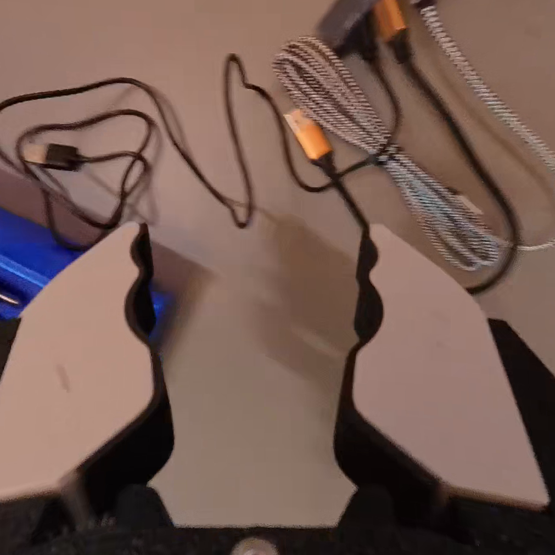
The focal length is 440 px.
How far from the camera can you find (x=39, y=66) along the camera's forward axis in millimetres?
247

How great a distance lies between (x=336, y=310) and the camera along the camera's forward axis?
0.275 m

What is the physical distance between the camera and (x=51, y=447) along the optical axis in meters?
0.064

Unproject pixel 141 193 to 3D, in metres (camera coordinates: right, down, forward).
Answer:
(-0.083, -0.052, 0.262)

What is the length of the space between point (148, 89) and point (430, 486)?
25.1 centimetres

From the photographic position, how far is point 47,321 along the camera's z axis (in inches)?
3.40

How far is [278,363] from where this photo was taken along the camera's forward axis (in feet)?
0.926

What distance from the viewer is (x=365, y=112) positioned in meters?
0.252

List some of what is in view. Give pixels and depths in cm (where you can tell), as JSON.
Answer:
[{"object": "thin black cable", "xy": [78, 129]}, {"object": "braided cable", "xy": [375, 135]}, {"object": "loose orange plug", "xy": [309, 138], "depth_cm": 25.0}]

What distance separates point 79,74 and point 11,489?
9.94 inches

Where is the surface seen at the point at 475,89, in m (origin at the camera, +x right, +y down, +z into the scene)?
(0.109, -0.106, 0.249)

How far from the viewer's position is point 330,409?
28.8 centimetres

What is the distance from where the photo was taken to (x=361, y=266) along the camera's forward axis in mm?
106
